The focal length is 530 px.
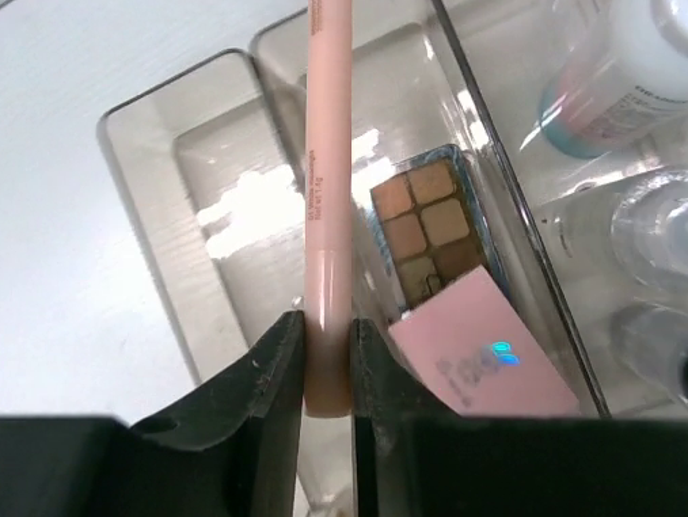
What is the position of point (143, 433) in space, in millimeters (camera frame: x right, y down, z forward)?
(-27, 24, 71)

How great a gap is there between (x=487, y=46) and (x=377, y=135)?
69mm

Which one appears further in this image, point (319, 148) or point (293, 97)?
point (293, 97)

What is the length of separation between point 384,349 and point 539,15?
8.51 inches

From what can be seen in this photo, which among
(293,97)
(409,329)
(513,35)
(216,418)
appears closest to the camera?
(216,418)

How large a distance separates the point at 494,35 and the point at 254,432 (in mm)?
245

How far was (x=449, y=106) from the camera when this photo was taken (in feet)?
0.874

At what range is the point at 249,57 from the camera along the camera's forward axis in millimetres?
277

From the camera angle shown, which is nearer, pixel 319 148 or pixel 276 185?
pixel 319 148

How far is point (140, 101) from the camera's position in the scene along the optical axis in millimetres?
236

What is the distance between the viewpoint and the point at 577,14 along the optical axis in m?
0.253

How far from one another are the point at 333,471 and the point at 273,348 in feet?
0.647

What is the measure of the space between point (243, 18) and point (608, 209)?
211 mm

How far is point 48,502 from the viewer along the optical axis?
31 millimetres

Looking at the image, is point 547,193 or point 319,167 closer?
point 319,167

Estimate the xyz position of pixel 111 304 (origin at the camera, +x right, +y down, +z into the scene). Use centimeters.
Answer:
(-13.6, 2.7, 30.9)

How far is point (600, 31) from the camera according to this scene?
15.7 cm

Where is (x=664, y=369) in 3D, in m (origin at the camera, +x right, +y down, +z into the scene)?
(0.118, 0.041, 0.193)

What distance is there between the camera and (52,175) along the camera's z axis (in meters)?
0.313

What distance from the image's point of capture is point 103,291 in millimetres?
310

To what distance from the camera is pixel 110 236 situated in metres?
0.307

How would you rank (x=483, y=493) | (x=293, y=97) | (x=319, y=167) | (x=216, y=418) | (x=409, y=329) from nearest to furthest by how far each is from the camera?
(x=483, y=493) → (x=216, y=418) → (x=319, y=167) → (x=409, y=329) → (x=293, y=97)

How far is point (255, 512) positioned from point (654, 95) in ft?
0.490
